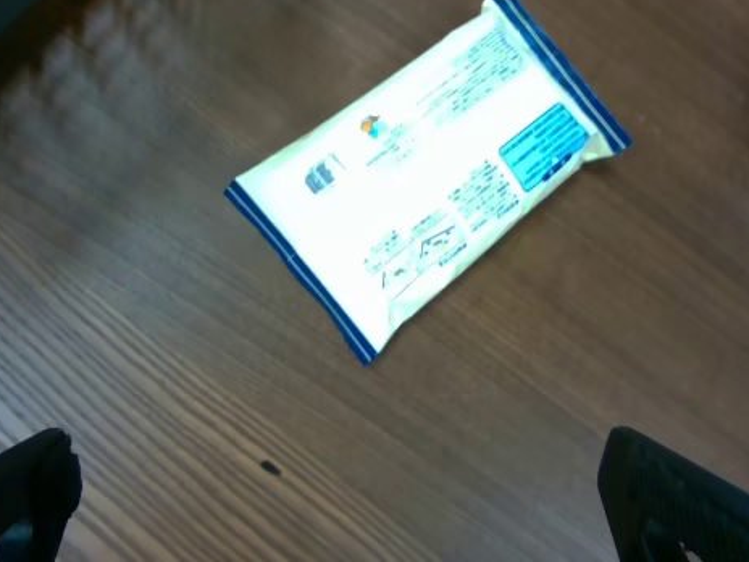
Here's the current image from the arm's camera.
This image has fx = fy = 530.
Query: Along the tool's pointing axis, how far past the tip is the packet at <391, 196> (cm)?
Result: Looks like 24.3 centimeters.
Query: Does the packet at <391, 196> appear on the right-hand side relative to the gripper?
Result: yep
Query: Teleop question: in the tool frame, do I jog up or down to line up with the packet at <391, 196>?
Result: It's down.
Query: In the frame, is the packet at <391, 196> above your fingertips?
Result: Yep.
